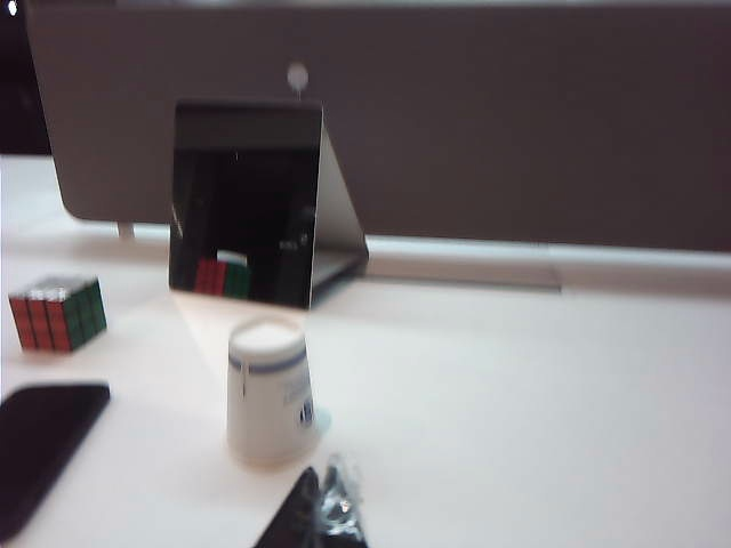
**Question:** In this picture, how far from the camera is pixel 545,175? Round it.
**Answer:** 74 cm.

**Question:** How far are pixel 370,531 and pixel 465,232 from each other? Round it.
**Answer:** 53 cm.

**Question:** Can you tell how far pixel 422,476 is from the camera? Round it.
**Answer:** 36 cm.

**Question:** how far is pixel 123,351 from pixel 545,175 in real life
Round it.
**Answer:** 58 cm.

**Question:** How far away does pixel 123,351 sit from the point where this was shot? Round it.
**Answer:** 52 cm.

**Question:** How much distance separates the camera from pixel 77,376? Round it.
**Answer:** 47 cm.

